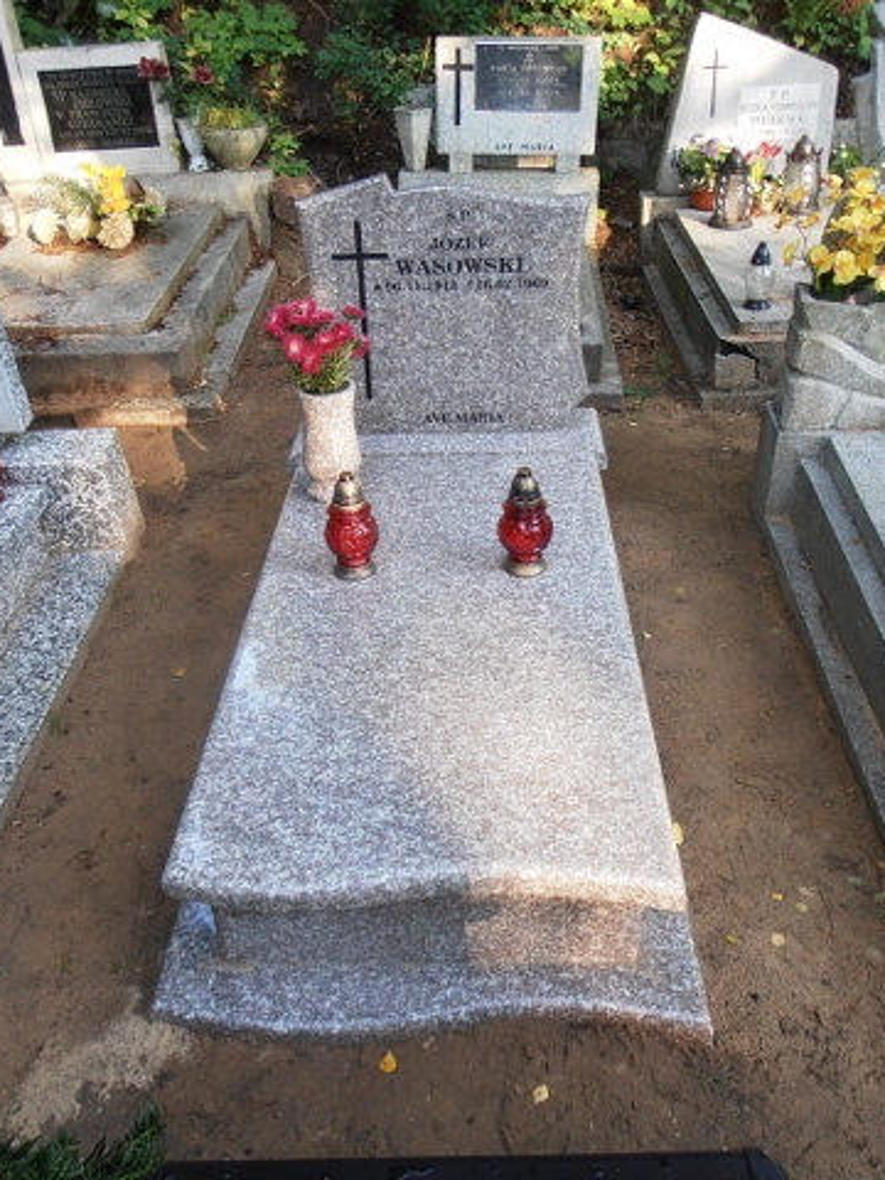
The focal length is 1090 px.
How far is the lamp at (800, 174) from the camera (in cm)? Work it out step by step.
Edges: (802, 135), (802, 214)
Actual size ≈ 33.2 cm
Size in the image = 214 - 135 = 79 px
Depth = focal length · actual size / size in the image = 1090 · 33.2 / 79 = 458.1 cm
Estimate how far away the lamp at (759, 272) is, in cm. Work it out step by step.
Edges: (760, 241), (758, 311)
Actual size ≈ 23.3 cm
Size in the image = √((760 - 758)² + (311 - 241)²) = 70 px
Depth = focal length · actual size / size in the image = 1090 · 23.3 / 70 = 362.8 cm
